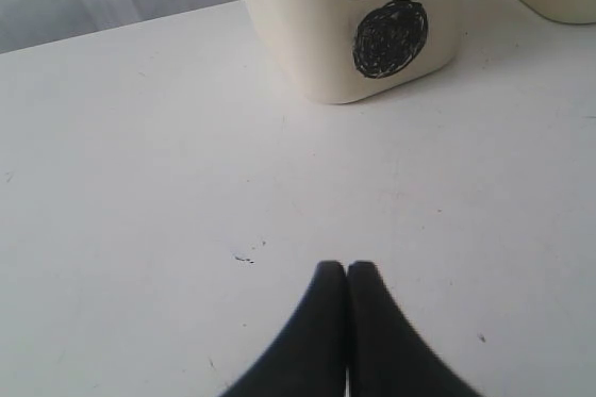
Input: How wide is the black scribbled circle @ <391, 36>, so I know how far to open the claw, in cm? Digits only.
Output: 7.2
